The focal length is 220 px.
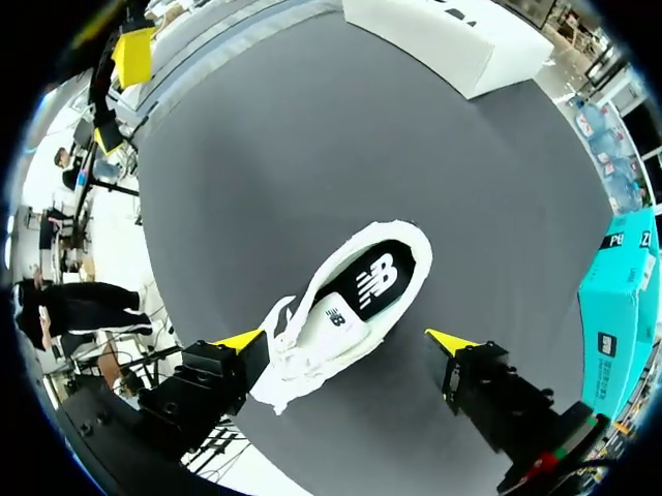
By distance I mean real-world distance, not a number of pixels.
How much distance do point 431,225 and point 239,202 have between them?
276 mm

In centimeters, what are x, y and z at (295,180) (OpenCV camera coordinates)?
(-7.1, -10.3, 28.5)

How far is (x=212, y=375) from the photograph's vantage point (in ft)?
0.185

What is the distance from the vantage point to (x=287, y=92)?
0.297 m

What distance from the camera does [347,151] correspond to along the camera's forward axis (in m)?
0.278

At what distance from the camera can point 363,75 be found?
28.2 centimetres

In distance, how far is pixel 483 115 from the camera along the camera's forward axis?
25.5 centimetres

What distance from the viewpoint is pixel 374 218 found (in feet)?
0.885

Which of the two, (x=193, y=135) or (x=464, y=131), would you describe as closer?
(x=464, y=131)

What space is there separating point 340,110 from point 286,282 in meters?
0.270

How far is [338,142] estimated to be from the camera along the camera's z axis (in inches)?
11.04

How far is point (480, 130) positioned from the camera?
0.256 meters

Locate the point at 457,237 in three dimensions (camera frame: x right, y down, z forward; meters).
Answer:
(0.144, -0.022, 0.256)

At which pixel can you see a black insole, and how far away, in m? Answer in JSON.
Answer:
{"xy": [378, 280], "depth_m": 0.213}

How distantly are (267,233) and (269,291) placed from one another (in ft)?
0.266

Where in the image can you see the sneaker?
(352, 300)

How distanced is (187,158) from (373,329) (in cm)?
45.0

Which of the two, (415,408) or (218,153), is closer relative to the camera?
(415,408)

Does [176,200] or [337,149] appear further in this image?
[176,200]
